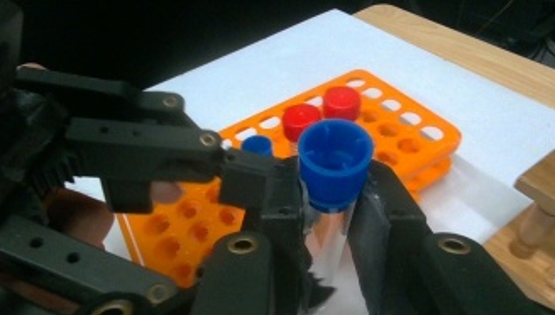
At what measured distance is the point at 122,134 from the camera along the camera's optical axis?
0.120m

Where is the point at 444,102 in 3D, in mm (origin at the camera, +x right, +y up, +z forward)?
(170, 56, 369)

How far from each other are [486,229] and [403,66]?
0.225 metres

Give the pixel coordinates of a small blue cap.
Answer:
(258,144)

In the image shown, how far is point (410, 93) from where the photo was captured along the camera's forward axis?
1.268 feet

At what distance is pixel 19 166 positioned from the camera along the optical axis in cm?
11.0

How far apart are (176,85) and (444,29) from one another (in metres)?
0.372

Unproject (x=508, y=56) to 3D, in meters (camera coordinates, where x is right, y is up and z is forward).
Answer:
(0.285, 0.124, 0.445)

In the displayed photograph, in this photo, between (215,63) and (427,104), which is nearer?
(427,104)

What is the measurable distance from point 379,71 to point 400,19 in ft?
0.577

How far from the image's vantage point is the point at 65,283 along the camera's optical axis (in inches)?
3.58

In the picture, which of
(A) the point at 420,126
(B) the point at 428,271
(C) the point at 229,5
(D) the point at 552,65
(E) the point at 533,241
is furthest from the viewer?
(D) the point at 552,65

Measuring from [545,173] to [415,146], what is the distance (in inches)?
3.64

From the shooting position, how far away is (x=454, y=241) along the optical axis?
0.222ft

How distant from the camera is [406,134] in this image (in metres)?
0.274

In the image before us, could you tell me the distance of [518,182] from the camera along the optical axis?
0.620 ft

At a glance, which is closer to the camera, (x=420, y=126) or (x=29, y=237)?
(x=29, y=237)

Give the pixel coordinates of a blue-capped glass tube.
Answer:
(330, 195)

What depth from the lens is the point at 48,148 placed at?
0.396 ft
